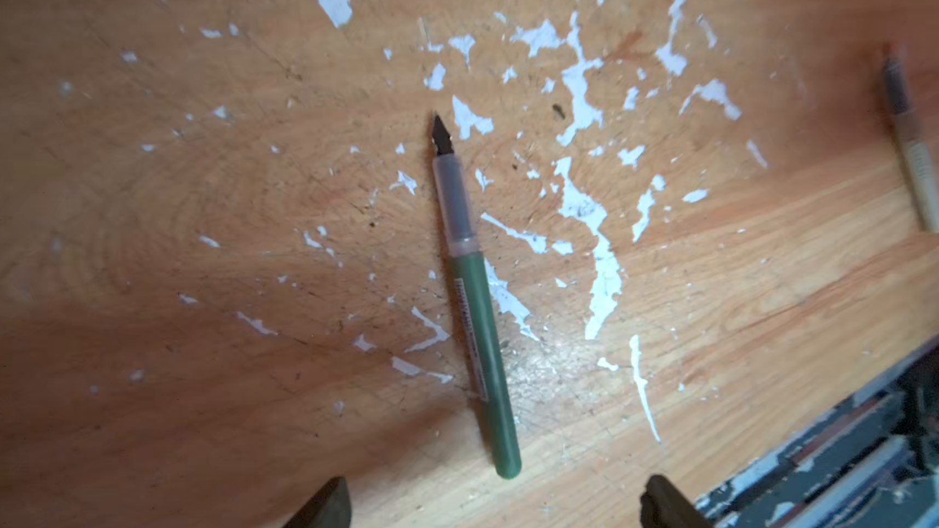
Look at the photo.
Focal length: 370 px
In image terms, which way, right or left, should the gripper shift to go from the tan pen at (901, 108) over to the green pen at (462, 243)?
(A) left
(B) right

A

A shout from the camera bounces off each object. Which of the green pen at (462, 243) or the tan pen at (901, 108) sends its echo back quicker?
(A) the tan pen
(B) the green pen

B

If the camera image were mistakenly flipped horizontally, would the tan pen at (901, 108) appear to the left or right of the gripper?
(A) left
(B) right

A

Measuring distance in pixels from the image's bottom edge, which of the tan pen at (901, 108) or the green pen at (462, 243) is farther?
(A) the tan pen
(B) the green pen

A

